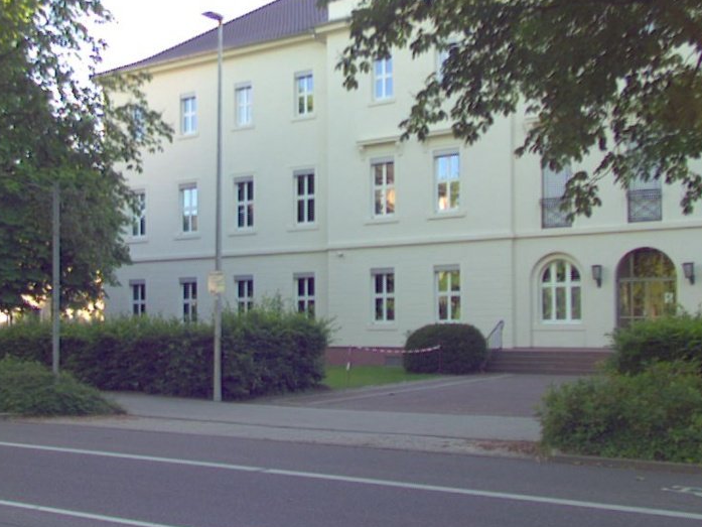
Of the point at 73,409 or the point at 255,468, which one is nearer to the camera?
the point at 255,468

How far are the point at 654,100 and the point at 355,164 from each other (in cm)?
2504

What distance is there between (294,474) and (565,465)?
3.50 meters

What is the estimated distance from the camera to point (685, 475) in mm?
11396

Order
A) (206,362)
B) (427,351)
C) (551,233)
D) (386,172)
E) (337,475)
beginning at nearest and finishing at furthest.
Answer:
(337,475)
(206,362)
(427,351)
(551,233)
(386,172)

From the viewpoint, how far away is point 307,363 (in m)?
24.8

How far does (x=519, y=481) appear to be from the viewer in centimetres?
1059

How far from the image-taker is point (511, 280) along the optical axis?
35638mm

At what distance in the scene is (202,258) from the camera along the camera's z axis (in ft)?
141

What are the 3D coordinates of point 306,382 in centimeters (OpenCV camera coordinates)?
(-111, 282, 2463)

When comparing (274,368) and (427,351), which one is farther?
(427,351)

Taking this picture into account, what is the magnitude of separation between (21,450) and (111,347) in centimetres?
1175

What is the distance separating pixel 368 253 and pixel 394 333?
313 centimetres

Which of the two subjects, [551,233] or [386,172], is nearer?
[551,233]

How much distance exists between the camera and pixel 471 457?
12981 millimetres

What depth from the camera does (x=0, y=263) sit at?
31.9 metres

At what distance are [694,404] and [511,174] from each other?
2363 centimetres

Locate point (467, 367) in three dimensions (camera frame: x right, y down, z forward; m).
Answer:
(3.39, 3.05, 31.05)

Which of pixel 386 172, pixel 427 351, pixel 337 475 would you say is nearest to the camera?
pixel 337 475

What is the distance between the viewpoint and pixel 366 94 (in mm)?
39142

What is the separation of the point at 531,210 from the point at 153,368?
16.6 m

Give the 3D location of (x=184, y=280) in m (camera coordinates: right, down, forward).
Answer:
(-7.31, 0.74, 43.60)

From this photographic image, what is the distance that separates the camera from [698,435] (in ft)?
40.0
